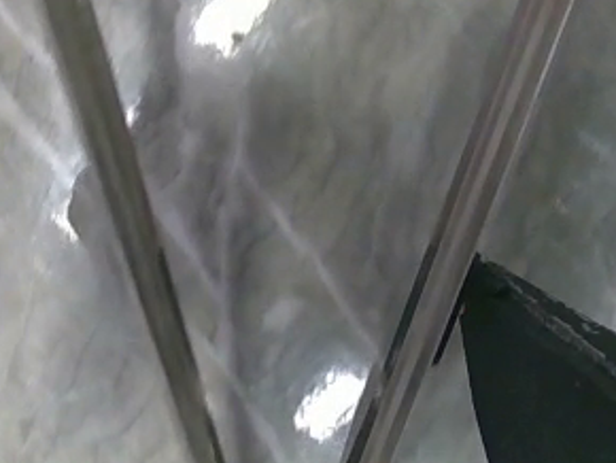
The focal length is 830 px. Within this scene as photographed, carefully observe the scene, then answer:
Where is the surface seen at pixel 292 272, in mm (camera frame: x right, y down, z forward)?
(-3, 8, 172)

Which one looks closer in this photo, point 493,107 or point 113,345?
point 493,107

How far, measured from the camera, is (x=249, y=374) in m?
0.18

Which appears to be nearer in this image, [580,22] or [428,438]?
[580,22]

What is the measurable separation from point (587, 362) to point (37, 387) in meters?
0.13

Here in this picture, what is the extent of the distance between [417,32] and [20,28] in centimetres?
7.9

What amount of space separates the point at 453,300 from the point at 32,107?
9.4cm

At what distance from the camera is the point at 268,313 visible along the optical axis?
17.4 centimetres

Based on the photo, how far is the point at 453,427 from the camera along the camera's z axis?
0.585ft

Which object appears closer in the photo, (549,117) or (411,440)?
(549,117)

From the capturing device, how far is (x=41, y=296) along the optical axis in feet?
0.58

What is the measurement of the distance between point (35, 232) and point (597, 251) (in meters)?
0.11

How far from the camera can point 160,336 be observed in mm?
178

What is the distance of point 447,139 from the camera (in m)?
0.16

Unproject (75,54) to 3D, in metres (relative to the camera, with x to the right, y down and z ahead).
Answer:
(-0.047, -0.036, 0.163)

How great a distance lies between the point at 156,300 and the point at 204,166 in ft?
0.10

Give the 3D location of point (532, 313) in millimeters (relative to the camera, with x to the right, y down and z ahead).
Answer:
(30, 11, 116)

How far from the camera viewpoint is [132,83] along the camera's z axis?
0.536 ft

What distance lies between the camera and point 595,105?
0.16m

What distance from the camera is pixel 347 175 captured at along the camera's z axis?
16.5cm
